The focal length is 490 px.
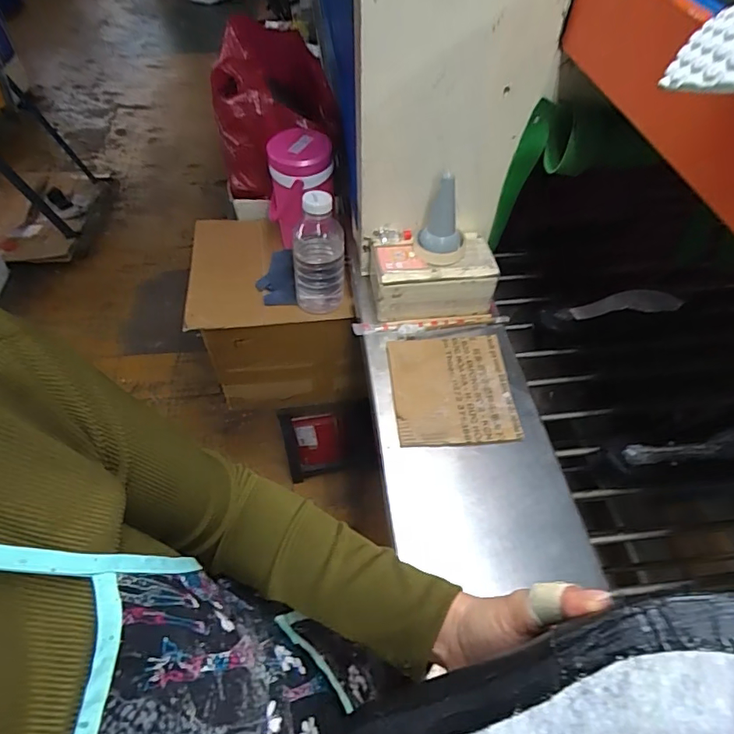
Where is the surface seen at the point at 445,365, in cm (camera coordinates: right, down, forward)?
(12.3, -0.3, 76.5)

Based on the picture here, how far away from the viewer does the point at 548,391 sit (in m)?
0.947

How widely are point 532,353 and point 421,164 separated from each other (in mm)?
374

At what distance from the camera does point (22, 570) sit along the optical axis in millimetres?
172

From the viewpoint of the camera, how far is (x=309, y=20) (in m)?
2.067

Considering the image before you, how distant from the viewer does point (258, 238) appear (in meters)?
1.103

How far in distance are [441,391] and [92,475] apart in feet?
1.878

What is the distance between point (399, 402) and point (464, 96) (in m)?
0.436

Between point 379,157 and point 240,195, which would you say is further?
point 240,195

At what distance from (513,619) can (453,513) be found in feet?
1.140

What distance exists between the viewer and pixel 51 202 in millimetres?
2364

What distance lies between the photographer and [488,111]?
69.5cm

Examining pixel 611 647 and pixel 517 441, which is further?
pixel 517 441

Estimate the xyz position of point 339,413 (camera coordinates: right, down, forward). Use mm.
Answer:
(-74, 124, 1307)

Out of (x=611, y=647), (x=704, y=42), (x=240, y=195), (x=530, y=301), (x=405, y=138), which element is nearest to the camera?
(x=611, y=647)

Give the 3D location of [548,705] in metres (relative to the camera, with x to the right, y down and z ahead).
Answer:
(0.080, 0.149, 0.216)

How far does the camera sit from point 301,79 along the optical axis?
42.42 inches

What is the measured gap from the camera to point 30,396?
0.640ft

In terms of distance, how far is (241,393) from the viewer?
1125 mm

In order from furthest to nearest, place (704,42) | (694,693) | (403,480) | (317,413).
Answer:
(317,413)
(403,480)
(704,42)
(694,693)

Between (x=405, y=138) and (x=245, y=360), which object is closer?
(x=405, y=138)

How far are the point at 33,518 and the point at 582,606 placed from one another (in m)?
0.248

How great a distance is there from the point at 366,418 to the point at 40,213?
185.7 centimetres
